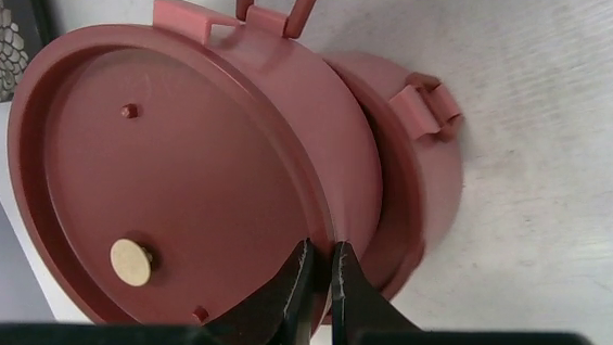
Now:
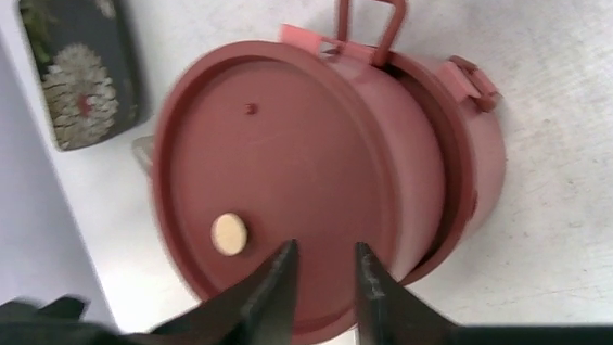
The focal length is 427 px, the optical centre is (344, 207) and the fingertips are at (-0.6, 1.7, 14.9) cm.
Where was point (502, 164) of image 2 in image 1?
[458, 191]
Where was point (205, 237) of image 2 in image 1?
[104, 258]
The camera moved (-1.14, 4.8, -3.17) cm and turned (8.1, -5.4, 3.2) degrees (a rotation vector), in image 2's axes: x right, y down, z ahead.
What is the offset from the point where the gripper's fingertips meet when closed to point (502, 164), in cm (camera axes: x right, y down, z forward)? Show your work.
Match in image 1: (458, 191)
Lens distortion: small
With the camera's turn undone = (458, 191) rotated by (-8.1, 5.4, -3.2) degrees = (504, 244)
Parallax in y = 244 - 164 = 80 px
Pixels from centre = 244 - 207 = 37 px
Depth = (focal length × move down - pixels from centre × move ahead) / parallax = (427 × 4.8 - 37 × (-3.17)) / 80 = (2049.6 - (-117.29)) / 80 = 2166.89 / 80 = 27.1 cm
Right of the camera = (x - centre x) × depth / focal length = (502 - 344) × 27.1 / 427 = 10.0 cm
Down from the camera = (y - centre y) × depth / focal length = (164 - 207) × 27.1 / 427 = -2.7 cm
Offset = (right, down, depth) - fingertips = (10.0, -2.7, 27.1) - (-0.6, 1.7, 14.9) = (10.6, -4.4, 12.2) cm
Would the fingertips close on that exact spot? no
